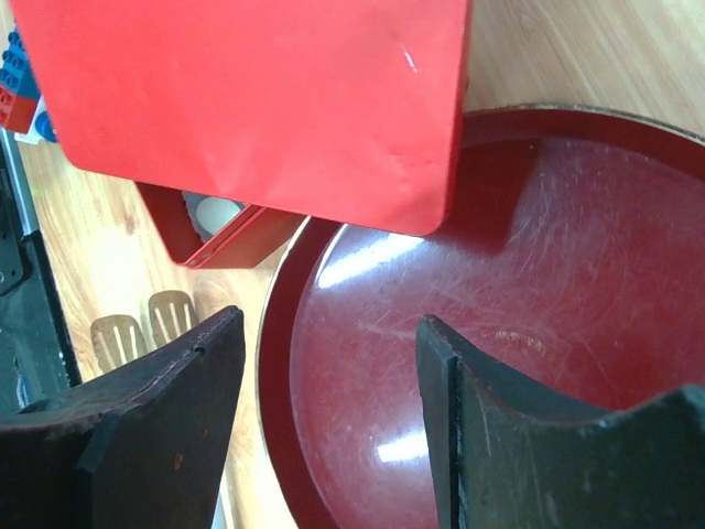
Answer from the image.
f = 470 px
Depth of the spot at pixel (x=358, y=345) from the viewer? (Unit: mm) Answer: approx. 296 millimetres
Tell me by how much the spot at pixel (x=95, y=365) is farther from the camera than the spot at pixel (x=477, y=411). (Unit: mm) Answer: approx. 336 millimetres
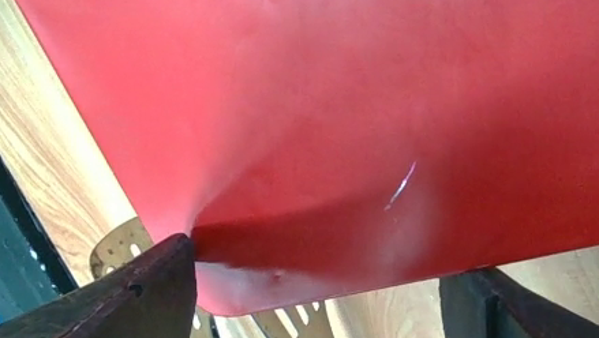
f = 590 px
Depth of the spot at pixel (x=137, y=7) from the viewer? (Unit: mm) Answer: approx. 127 millimetres
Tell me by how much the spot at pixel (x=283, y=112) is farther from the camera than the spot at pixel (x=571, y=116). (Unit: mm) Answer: approx. 26 millimetres
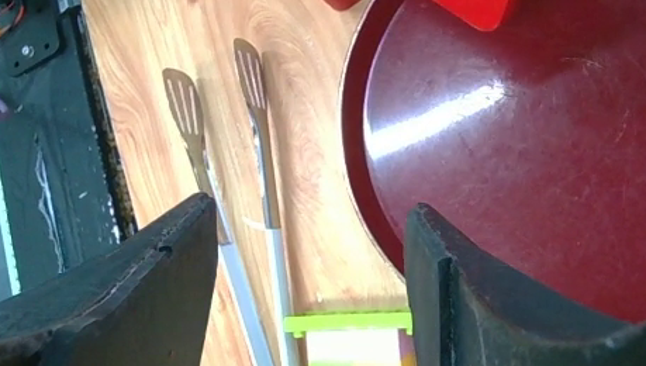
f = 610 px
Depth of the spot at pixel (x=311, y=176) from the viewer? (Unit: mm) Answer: approx. 455 millimetres
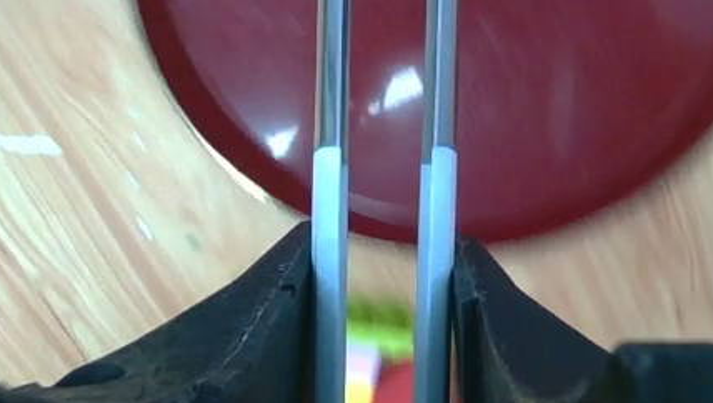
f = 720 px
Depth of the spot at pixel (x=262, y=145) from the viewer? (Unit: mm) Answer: approx. 355 millimetres
